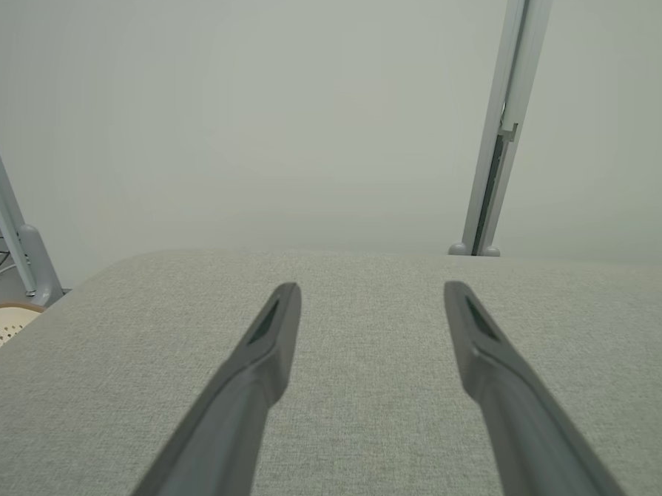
- Is the spot at pixel (72, 440) farther from the camera than the spot at pixel (187, 219)?
= No
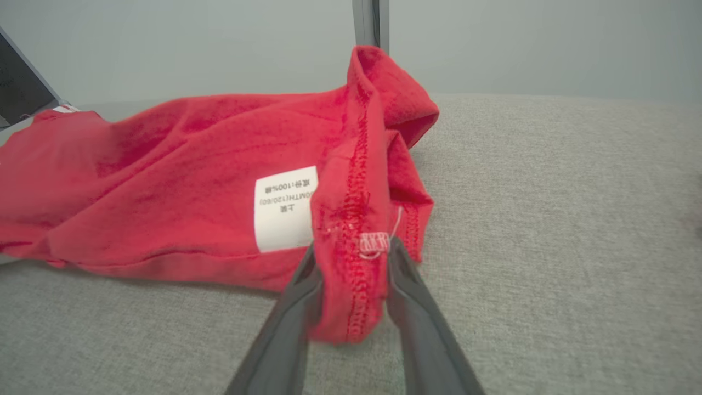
- Is the spot at pixel (408, 65) farther from the camera than the spot at pixel (170, 116)?
= Yes
